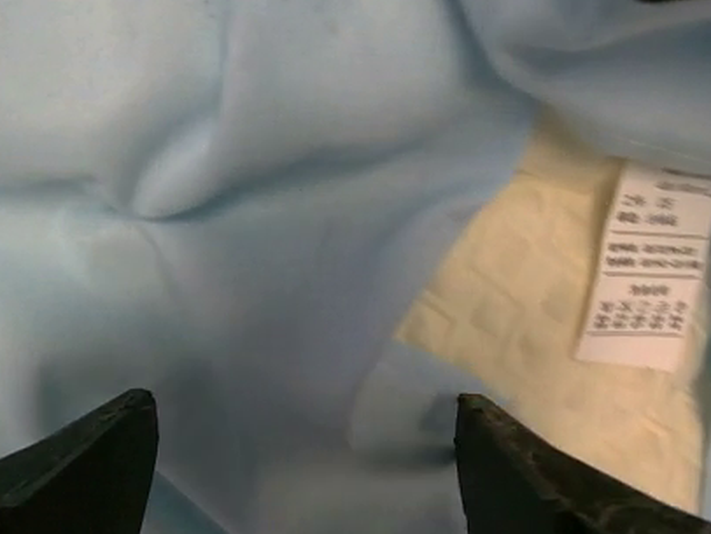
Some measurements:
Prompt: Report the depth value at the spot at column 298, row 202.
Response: 148 mm, roughly.

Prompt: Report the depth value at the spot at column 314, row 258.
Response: 149 mm, roughly.

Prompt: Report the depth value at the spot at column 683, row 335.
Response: 176 mm, roughly.

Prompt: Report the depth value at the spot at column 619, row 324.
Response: 169 mm, roughly.

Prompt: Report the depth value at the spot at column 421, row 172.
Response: 152 mm, roughly.

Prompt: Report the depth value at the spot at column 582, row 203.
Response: 165 mm, roughly.

